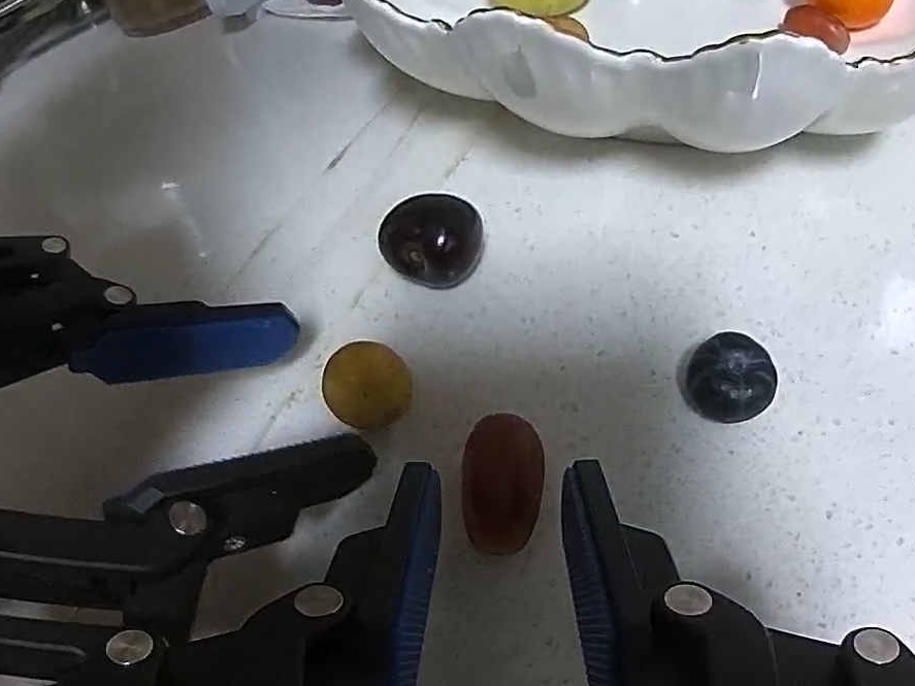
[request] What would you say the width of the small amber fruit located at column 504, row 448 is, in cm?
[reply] Approximately 1.7 cm.
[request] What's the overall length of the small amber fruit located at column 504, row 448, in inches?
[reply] Approximately 1.2 in.
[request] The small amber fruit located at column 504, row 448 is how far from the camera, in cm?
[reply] Approximately 13.4 cm.
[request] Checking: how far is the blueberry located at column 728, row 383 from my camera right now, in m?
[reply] Approximately 0.139 m.
